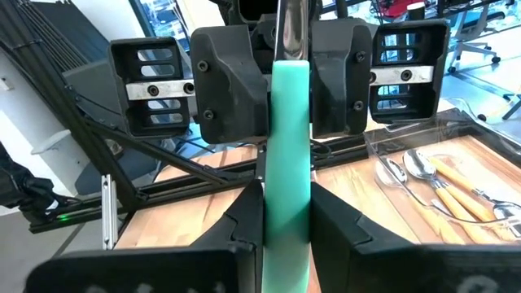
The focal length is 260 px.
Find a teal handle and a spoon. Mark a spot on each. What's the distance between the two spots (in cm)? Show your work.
Teal handle: pixel (288, 163), depth ≈ 8.6 cm
Spoon: pixel (391, 175), depth ≈ 45.6 cm
Offset in the image plane ≈ 21.7 cm
Depth offset = 45.6 − 8.6 = 37.0 cm
Straight-line distance = √(offset in the image plane² + depth offset²) = √(21.7² + 37.0²) = 42.9 cm
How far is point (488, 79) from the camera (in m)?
2.396
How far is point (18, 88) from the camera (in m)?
2.318
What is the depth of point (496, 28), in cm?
285.8
